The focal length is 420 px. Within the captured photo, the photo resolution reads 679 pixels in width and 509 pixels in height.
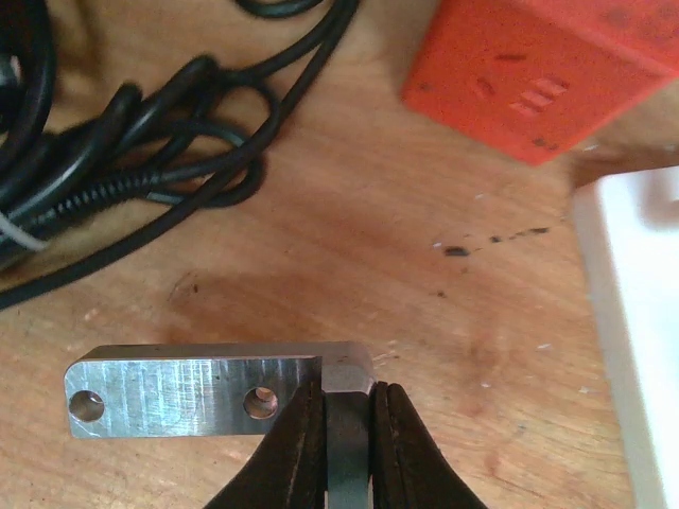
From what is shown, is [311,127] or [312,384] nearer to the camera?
[312,384]

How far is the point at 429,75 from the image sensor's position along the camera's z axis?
127 millimetres

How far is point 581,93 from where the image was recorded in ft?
0.360

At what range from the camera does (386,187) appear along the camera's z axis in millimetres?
147

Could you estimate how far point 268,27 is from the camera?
14.8 cm

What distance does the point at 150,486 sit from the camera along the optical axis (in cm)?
12.8

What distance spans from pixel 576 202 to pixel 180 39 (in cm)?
15.4

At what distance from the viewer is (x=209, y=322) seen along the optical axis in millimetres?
135

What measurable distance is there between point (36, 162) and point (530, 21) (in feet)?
0.435

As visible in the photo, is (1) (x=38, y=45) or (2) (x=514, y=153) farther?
(2) (x=514, y=153)

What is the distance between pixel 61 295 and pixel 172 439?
0.058 meters

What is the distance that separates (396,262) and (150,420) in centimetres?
8.8

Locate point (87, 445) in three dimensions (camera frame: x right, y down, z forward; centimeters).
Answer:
(-8.1, 5.8, 12.7)

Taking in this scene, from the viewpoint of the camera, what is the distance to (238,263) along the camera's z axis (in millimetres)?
138

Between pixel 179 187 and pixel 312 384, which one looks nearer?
pixel 312 384

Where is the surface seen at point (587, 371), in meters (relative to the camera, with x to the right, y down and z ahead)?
(0.086, 0.040, 0.147)

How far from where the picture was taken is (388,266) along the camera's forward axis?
14.4 centimetres
